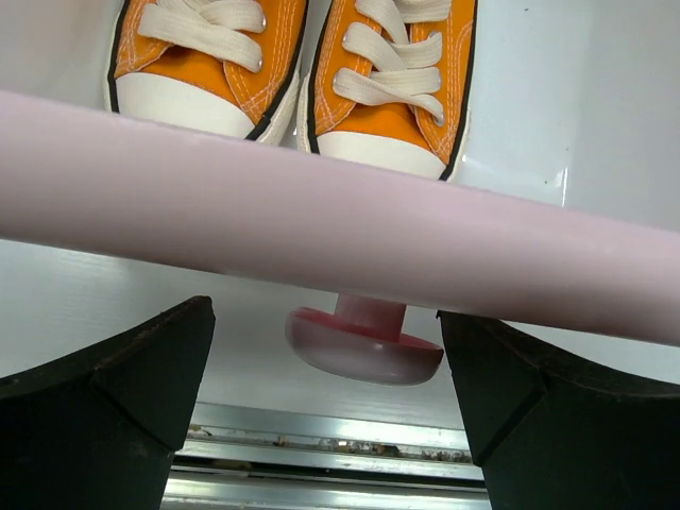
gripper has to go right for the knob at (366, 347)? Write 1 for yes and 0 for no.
1
